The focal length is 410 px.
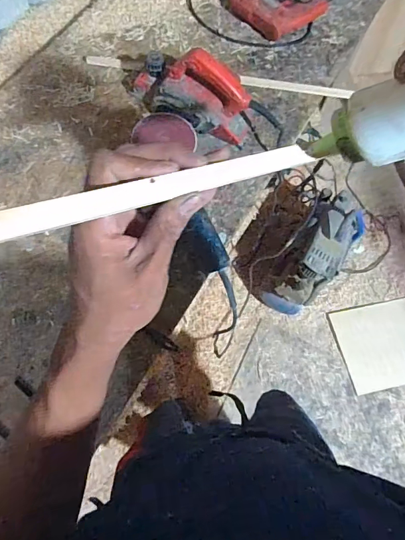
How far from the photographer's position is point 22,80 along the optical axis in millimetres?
836

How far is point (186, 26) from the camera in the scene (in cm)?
92.6

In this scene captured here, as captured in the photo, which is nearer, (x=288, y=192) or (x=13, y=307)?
(x=13, y=307)

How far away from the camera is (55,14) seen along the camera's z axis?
0.933 m

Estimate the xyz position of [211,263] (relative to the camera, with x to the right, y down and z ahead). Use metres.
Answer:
(0.015, -0.014, 0.720)

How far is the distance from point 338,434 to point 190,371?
0.529m

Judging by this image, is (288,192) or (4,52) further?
(288,192)

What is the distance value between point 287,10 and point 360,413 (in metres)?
1.264

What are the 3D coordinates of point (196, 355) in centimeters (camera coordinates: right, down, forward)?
(-2.3, 29.7, 146.7)

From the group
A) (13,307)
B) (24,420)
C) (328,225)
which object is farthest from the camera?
(328,225)

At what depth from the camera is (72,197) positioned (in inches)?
9.33

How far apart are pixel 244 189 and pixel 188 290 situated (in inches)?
9.36

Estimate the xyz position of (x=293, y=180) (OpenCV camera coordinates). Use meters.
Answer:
(0.333, -0.336, 1.492)

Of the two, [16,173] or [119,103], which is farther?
[119,103]

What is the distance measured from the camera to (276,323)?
1.531 meters

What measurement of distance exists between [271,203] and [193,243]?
0.885 metres

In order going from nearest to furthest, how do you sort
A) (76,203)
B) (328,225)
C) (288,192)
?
(76,203) → (328,225) → (288,192)

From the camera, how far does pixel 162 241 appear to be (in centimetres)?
26.6

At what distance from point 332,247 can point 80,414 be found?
995 millimetres

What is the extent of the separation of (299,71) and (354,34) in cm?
19.6

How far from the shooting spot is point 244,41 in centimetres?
93.3

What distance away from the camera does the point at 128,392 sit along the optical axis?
2.212 feet

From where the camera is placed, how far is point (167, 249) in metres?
0.268
